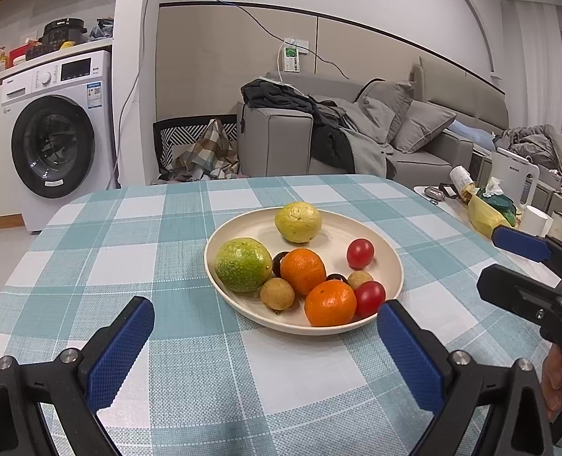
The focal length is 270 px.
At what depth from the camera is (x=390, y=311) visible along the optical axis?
0.102 m

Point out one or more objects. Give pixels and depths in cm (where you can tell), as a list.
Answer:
- cream plate (390, 262): 26.6 cm
- teal checked cloth (167, 253): 28.1 cm
- grey sofa (421, 168): 126.0 cm
- white kettle (515, 179)
- yellow bag (485, 212): 54.7 cm
- yellow fruit (298, 221): 28.9 cm

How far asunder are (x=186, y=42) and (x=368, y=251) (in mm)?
1642

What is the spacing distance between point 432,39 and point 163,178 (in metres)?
2.523

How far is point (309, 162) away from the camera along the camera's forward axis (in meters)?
1.074

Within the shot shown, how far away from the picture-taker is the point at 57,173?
87.9 cm

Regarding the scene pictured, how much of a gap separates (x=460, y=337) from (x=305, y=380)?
0.155 meters

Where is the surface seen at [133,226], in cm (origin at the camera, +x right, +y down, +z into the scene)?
(-19.9, -0.1, 32.3)

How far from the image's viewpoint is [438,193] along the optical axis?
2.465 feet

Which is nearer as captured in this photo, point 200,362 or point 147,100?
point 200,362

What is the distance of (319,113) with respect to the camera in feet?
3.377

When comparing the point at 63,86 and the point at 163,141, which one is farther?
the point at 163,141

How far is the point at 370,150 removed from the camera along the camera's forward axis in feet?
3.644

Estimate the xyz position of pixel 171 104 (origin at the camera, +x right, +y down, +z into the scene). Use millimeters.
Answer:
(-672, -768, 1427)

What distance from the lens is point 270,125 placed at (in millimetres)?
940

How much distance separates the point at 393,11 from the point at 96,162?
232.0cm

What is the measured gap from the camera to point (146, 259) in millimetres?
267

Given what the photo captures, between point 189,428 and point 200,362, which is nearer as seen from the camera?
point 189,428
